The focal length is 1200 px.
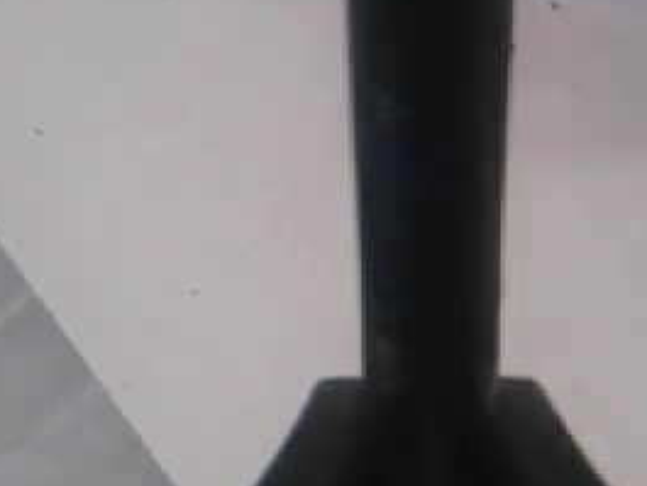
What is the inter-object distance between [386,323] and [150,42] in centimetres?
12.2

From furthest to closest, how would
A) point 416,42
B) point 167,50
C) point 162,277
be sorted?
point 162,277 > point 167,50 > point 416,42

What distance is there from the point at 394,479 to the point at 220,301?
0.154 m

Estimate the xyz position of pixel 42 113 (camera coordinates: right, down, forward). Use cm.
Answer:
(-5.8, -2.7, 25.4)

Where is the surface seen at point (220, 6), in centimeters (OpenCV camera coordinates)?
(-1.6, -3.6, 18.3)

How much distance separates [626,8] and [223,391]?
0.575 ft

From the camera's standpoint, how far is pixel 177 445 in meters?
0.333

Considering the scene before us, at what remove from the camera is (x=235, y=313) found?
25.1 cm

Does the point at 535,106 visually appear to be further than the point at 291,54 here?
No

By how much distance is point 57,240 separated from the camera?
29.6 centimetres

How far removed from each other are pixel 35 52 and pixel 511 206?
115 millimetres

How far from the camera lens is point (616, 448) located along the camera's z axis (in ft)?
0.608

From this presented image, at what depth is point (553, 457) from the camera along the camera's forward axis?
0.098 m

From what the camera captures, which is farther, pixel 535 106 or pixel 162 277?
pixel 162 277

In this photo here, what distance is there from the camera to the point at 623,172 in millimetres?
146

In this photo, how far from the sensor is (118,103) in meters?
0.227

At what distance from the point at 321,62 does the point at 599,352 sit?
2.30 inches

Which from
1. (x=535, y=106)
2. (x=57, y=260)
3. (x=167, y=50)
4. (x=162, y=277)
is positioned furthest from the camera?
(x=57, y=260)

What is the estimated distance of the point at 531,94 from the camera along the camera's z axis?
148mm

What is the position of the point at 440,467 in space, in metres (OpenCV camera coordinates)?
(0.010, 0.018, 0.099)

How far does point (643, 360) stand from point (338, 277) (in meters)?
0.062

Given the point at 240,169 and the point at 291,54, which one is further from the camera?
the point at 240,169

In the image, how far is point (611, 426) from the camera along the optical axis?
0.182 metres
